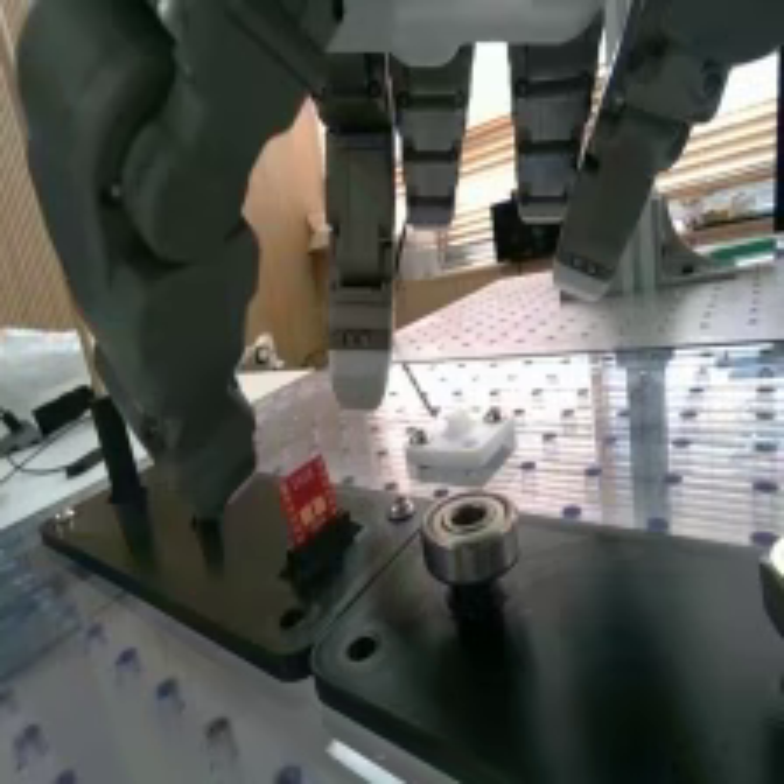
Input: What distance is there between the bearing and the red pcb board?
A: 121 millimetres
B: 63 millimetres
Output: B: 63 millimetres
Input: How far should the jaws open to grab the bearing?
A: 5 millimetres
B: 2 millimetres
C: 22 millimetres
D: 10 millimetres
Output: C: 22 millimetres
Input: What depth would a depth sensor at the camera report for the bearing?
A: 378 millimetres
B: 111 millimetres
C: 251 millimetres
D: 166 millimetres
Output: B: 111 millimetres
